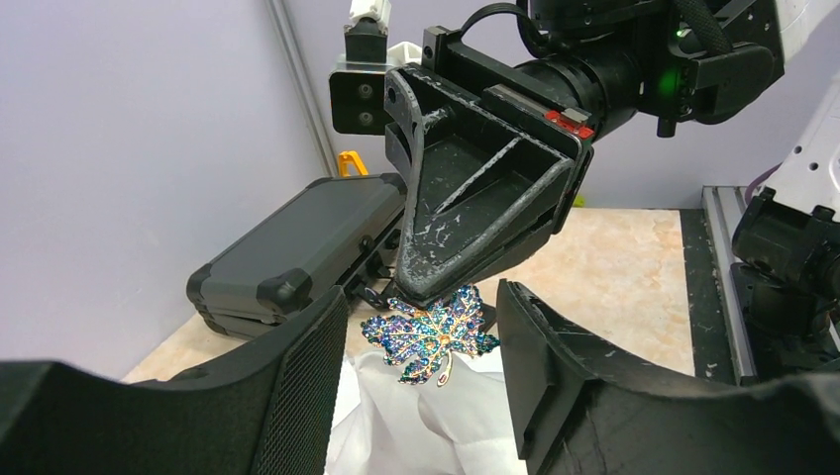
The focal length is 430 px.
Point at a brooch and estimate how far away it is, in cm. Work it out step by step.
Location: (439, 332)
Edges: (386, 364), (479, 296)
Apparent size = √((479 - 386)² + (364 - 296)²) = 115 px
Actual size ≈ 3.8 cm
Depth = focal length · actual size / apparent size = 430 · 3.8 / 115 = 14.2 cm
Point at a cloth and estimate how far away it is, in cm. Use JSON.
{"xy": [427, 429], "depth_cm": 26.2}
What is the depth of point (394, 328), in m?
0.139
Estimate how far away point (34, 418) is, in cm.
3.3
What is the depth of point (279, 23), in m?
0.818
